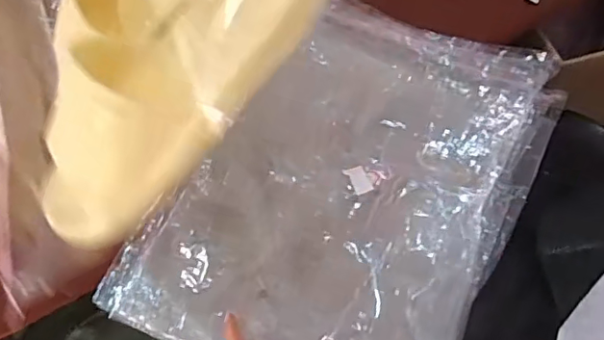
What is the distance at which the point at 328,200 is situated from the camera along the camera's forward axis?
53.4 cm

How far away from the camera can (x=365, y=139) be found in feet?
1.828

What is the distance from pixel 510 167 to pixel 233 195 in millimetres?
268

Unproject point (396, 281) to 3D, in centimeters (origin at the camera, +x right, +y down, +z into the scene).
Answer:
(8.6, 10.2, 49.7)

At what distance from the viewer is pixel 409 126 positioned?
552mm

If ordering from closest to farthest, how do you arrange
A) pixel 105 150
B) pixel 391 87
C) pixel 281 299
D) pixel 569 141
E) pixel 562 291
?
pixel 105 150 < pixel 562 291 < pixel 281 299 < pixel 391 87 < pixel 569 141

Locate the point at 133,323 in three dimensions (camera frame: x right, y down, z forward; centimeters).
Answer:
(-14.7, 13.4, 47.0)

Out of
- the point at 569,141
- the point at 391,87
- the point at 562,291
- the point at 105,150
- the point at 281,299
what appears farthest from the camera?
the point at 569,141

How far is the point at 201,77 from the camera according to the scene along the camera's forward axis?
0.318 m

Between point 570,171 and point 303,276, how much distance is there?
29.8cm

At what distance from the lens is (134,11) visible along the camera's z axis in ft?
1.253

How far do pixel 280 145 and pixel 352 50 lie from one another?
12.8cm

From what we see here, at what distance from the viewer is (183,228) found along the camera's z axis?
0.499 meters

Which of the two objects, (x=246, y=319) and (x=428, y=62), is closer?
(x=246, y=319)

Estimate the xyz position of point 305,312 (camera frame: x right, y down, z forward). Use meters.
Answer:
(0.003, 0.126, 0.480)

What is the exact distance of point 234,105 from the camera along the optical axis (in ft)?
1.049

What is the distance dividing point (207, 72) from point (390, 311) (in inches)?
10.93

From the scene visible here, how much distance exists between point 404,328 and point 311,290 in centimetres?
8.8

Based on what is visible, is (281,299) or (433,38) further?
(433,38)

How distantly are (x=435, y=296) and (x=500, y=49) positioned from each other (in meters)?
0.245

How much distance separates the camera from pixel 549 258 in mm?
458

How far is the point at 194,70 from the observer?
0.318m

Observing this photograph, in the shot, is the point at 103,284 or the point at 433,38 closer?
the point at 103,284
